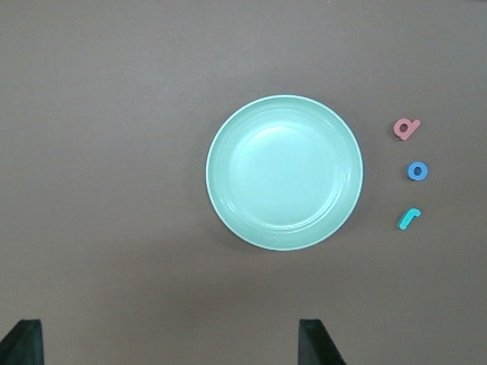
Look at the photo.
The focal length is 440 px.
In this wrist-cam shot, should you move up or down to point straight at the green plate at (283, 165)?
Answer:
up
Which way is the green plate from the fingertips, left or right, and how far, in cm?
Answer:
right: 11.9 cm
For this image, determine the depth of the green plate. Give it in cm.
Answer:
56.6 cm
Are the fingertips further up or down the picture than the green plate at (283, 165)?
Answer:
down
